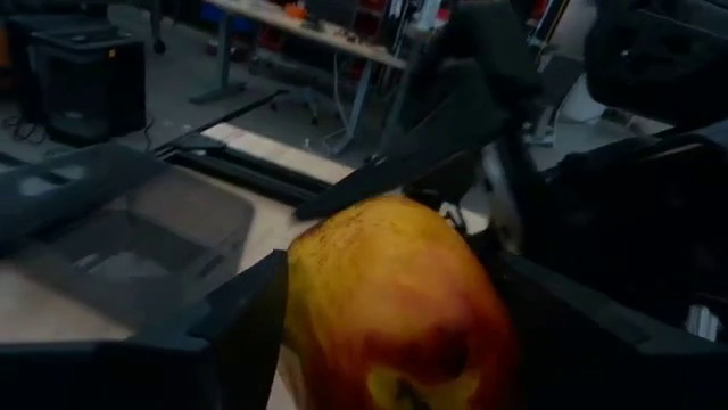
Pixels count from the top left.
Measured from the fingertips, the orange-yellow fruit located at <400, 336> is 31 mm away.
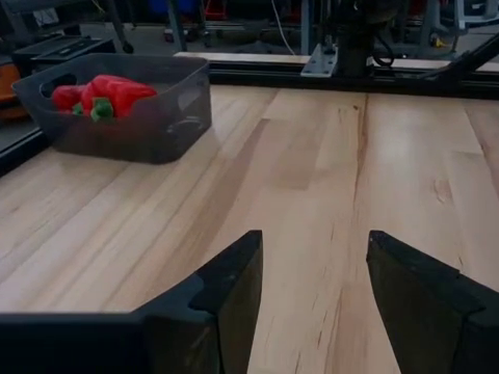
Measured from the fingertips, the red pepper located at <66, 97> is 421 mm away.
